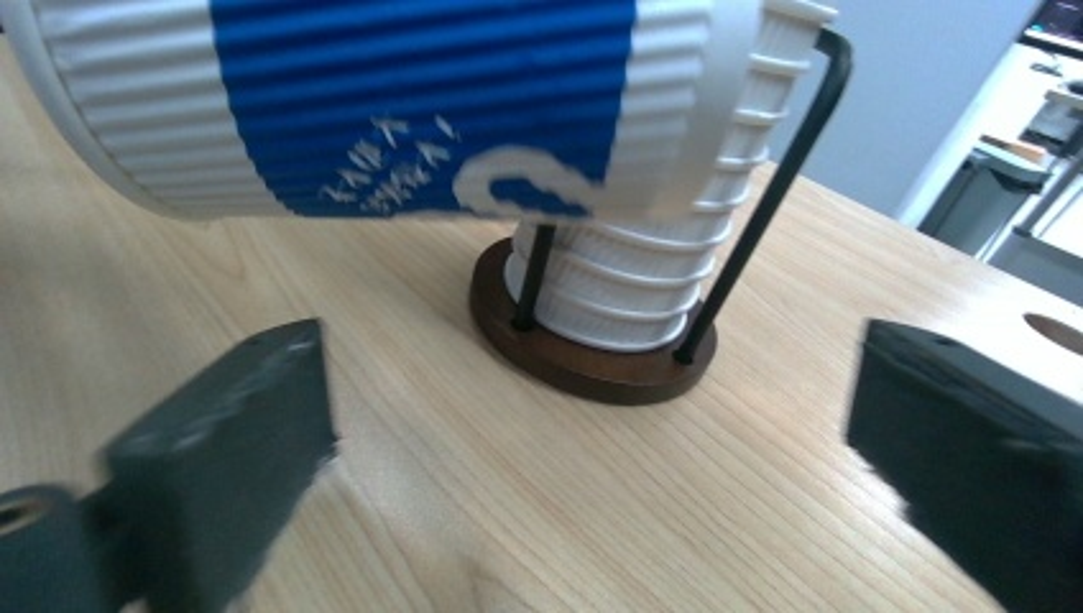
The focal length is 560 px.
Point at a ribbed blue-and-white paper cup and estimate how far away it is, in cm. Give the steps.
Position in the image: (241, 108)
Endpoints: (49, 109), (734, 109)
Size in the image = 734 - 49 = 685 px
Real size ≈ 10.0 cm
Distance from the camera = focal length × real size / size in the image = 560 × 10.0 / 685 = 8.2 cm
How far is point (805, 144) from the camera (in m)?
0.16
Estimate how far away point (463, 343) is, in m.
0.21
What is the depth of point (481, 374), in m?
0.20
